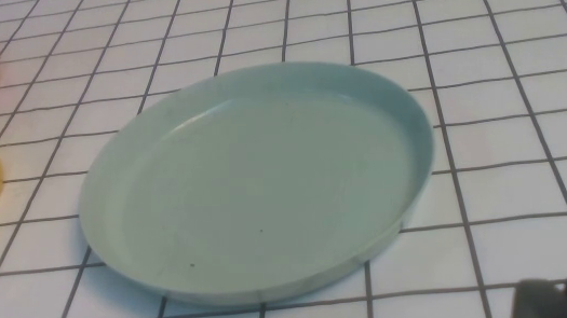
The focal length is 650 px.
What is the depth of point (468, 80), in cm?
44.1
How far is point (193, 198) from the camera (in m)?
0.379
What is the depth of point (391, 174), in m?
0.368
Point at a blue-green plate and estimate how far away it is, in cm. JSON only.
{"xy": [256, 179], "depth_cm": 38.5}
